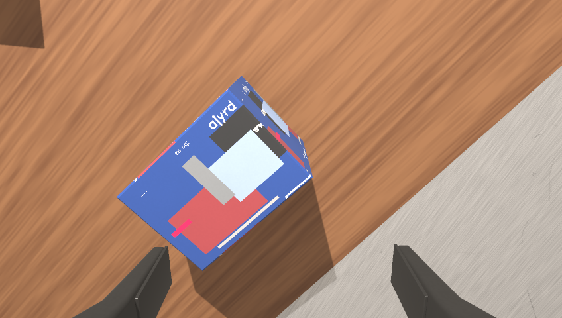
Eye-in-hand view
the box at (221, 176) from fingertips, gripper axes (cm; use signs: + is left and up and forward)	(2.6, 1.7, 4.1)
the point at (12, 222) horizontal side vs hand	left
in-plane offset from the tool axis to the point at (231, 25) (cm; positive means left and up)	(2.6, 8.1)
lateral move to align with the point at (329, 240) (cm; use signs: + is left)	-3.2
the point at (12, 222) distance along gripper axis (cm)	10.2
tool tip to the point at (329, 240) along axis (cm)	10.5
